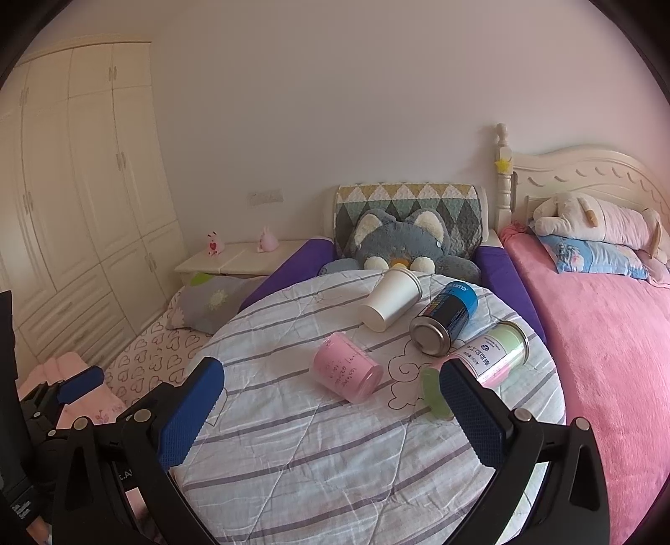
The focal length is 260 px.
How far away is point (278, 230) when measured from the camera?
1560 mm

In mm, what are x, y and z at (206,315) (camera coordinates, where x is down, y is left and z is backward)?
(134, 604, -1152)

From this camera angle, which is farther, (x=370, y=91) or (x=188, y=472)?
(x=370, y=91)

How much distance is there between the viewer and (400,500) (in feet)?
0.558

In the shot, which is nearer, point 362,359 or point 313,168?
point 362,359

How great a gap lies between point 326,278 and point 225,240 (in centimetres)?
145.2

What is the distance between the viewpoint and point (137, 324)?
60.88 inches

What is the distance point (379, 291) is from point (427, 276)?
160 millimetres

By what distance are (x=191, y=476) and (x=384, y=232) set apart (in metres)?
0.972

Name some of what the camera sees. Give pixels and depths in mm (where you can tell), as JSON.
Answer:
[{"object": "grey plush cat", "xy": [402, 243], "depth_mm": 954}, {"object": "green-lidded jar", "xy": [494, 356], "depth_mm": 227}, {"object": "blue can", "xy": [446, 317], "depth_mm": 308}, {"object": "striped quilt", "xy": [293, 453], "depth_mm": 233}, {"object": "pink blanket", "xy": [607, 336]}]

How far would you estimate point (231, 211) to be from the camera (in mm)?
1619

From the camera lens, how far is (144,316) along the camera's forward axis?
1.609 m

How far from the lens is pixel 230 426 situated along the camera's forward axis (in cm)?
26.7

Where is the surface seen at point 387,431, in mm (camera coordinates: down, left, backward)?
(155, -62, -243)

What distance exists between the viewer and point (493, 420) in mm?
62

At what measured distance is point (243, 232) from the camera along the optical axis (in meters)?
1.667

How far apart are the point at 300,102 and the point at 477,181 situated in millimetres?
979

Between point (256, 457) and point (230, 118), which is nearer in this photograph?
point (256, 457)
